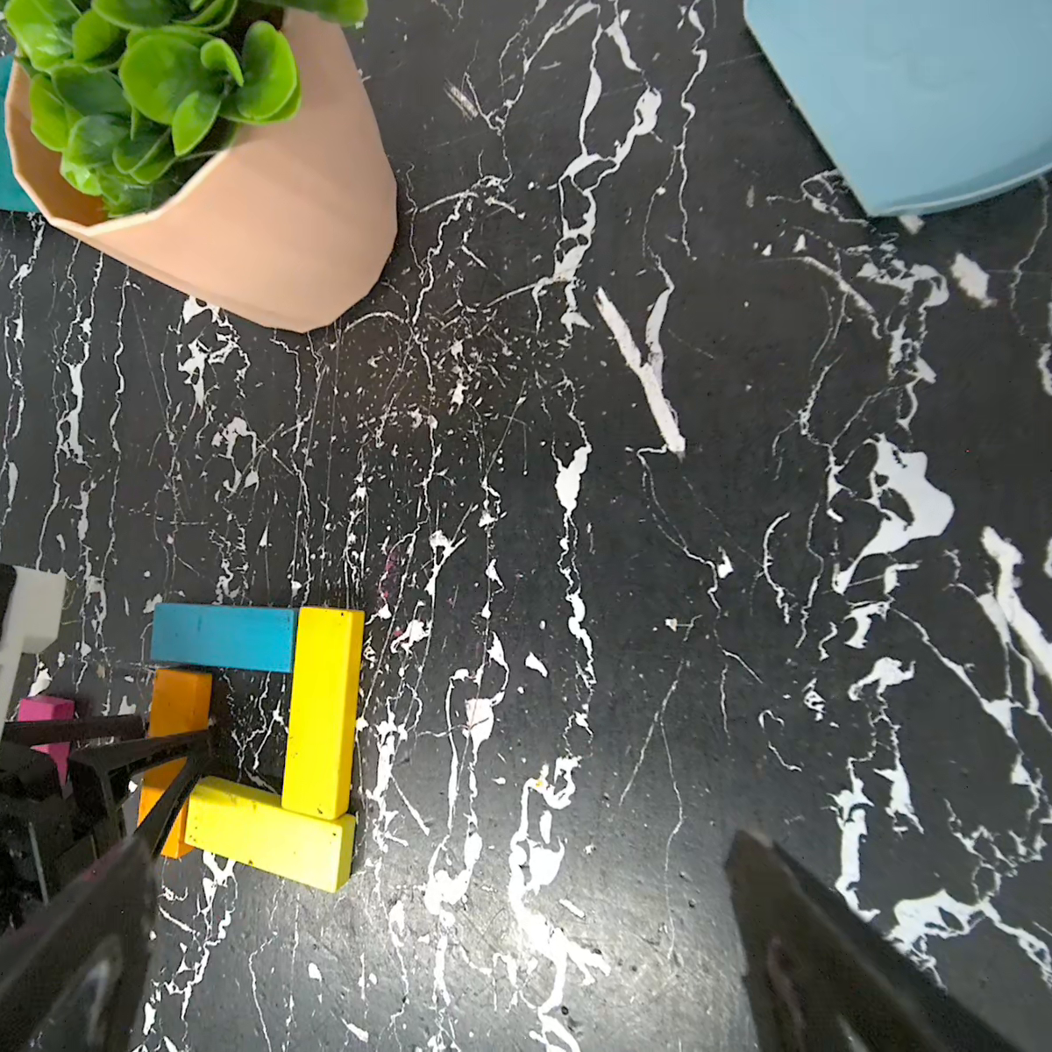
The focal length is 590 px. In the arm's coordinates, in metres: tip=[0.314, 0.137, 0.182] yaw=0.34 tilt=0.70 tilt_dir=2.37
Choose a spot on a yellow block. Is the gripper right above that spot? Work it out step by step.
Yellow block: at (328, 629)
Where the gripper would land: (588, 720)
Gap right in the image ~ -0.120 m
Gap up in the image ~ 0.035 m
Image right, in the arm's axes = (cos(yaw), sin(yaw)) = (cos(0.34), sin(0.34)) = (0.943, 0.333)
Image up, in the arm's axes = (-sin(yaw), cos(yaw)) = (-0.333, 0.943)
Move = gap right * image right + gap up * image up = -0.120 * (0.943, 0.333) + 0.035 * (-0.333, 0.943) = (-0.125, -0.007) m
Goal = tip + move = (0.314, 0.137) + (-0.125, -0.007) = (0.189, 0.130) m
Distance to move = sqrt((-0.125)**2 + (-0.007)**2) = 0.125 m
Lined up (within 0.02 m)? 0.125 >= 0.02, so no
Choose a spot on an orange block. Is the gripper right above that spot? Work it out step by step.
Orange block: at (182, 688)
Where the gripper would land: (588, 720)
Gap right in the image ~ -0.208 m
Gap up in the image ~ 0.006 m
Image right, in the arm's axes = (cos(yaw), sin(yaw)) = (cos(0.34), sin(0.34)) = (0.943, 0.333)
Image up, in the arm's axes = (-sin(yaw), cos(yaw)) = (-0.333, 0.943)
Move = gap right * image right + gap up * image up = -0.208 * (0.943, 0.333) + 0.006 * (-0.333, 0.943) = (-0.198, -0.064) m
Goal = tip + move = (0.314, 0.137) + (-0.198, -0.064) = (0.116, 0.073) m
Distance to move = sqrt((-0.198)**2 + (-0.064)**2) = 0.208 m
Lined up (within 0.02 m)? 0.208 >= 0.02, so no
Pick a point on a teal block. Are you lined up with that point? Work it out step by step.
Teal block: at (217, 637)
Where the gripper would land: (588, 720)
Gap right in the image ~ -0.186 m
Gap up in the image ~ 0.031 m
Image right, in the arm's axes = (cos(yaw), sin(yaw)) = (cos(0.34), sin(0.34)) = (0.943, 0.333)
Image up, in the arm's axes = (-sin(yaw), cos(yaw)) = (-0.333, 0.943)
Move = gap right * image right + gap up * image up = -0.186 * (0.943, 0.333) + 0.031 * (-0.333, 0.943) = (-0.186, -0.033) m
Goal = tip + move = (0.314, 0.137) + (-0.186, -0.033) = (0.128, 0.104) m
Distance to move = sqrt((-0.186)**2 + (-0.033)**2) = 0.189 m
Lined up (within 0.02 m)? 0.189 >= 0.02, so no
